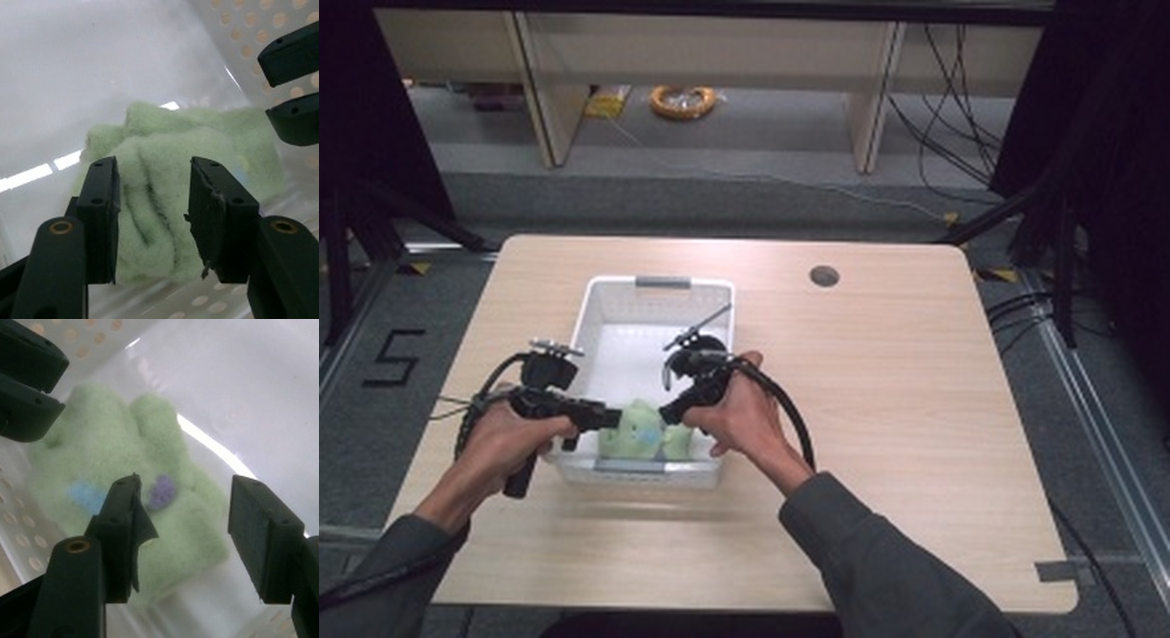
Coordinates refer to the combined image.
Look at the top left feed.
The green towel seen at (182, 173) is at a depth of 4.2 in.
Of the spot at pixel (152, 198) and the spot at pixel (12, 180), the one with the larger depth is the spot at pixel (12, 180).
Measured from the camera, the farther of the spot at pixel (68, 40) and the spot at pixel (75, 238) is the spot at pixel (68, 40).
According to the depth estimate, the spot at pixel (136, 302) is 6.2 in from the camera.
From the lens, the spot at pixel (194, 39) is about 9.1 in away.
